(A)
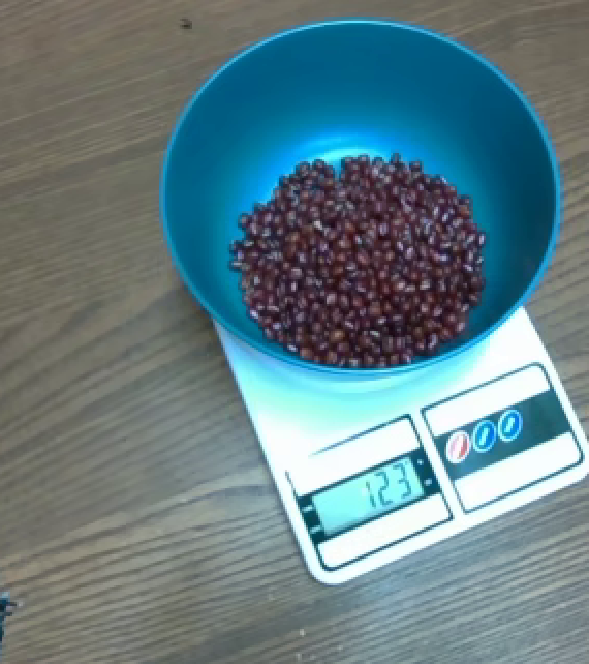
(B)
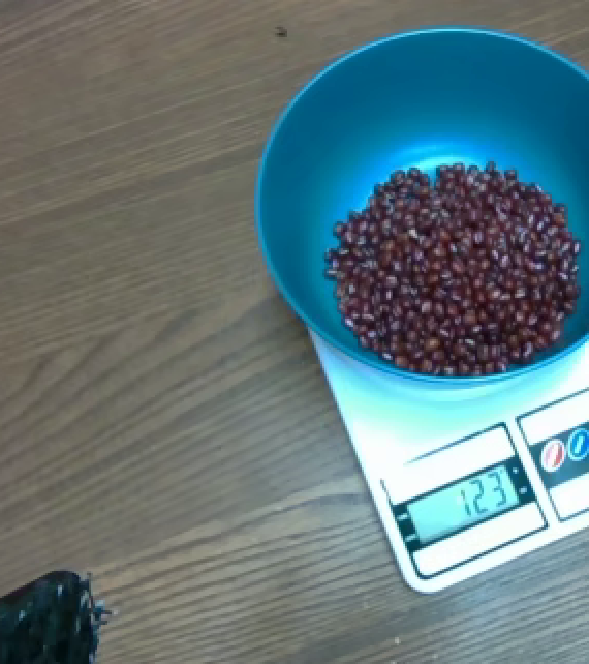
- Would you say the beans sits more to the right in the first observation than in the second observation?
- No
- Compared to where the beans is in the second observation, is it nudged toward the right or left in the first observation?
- Left
